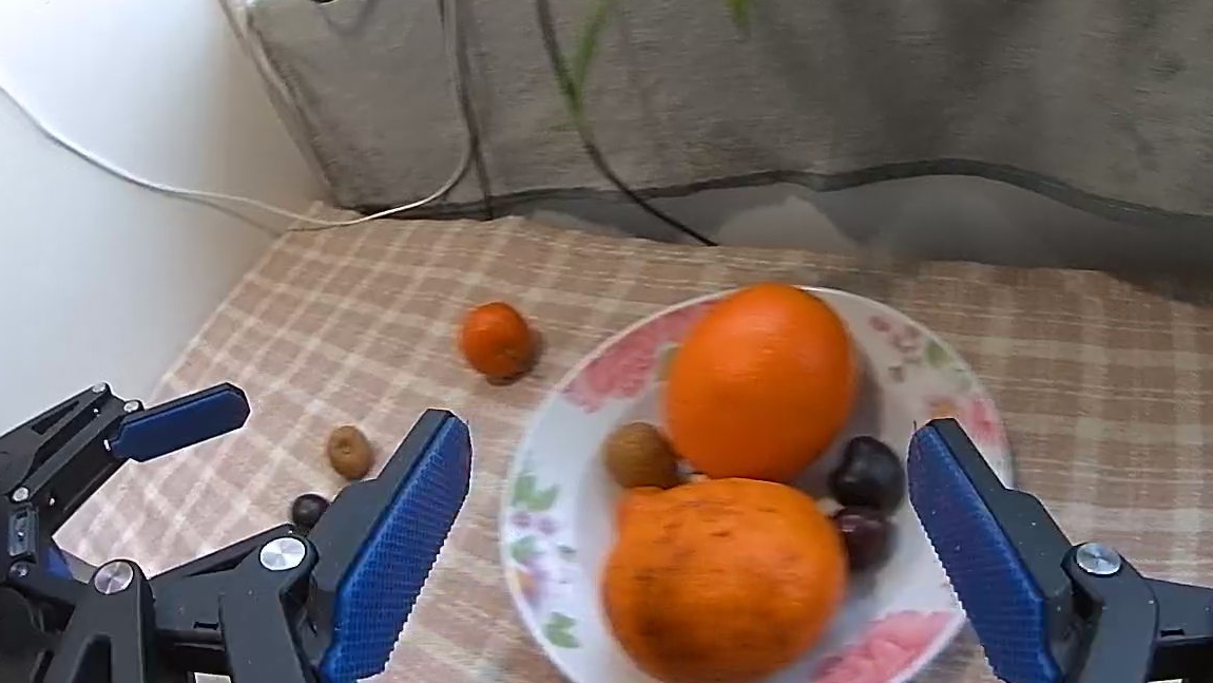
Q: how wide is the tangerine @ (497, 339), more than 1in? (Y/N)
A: Y
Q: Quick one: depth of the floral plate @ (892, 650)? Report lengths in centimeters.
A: 15.6cm
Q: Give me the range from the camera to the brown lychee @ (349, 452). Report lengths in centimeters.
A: 28.6cm
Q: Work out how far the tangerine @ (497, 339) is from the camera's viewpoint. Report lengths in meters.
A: 0.304m
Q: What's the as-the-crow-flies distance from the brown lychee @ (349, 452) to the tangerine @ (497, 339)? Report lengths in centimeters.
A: 10.0cm
